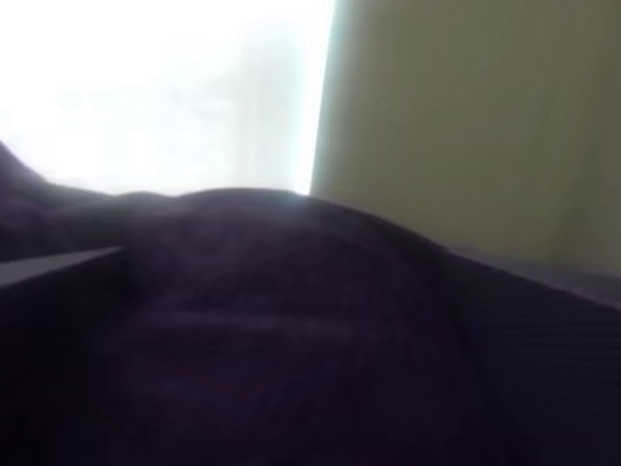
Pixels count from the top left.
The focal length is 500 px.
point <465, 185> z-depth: 891mm
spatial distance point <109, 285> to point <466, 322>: 72mm
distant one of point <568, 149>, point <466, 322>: point <568, 149>
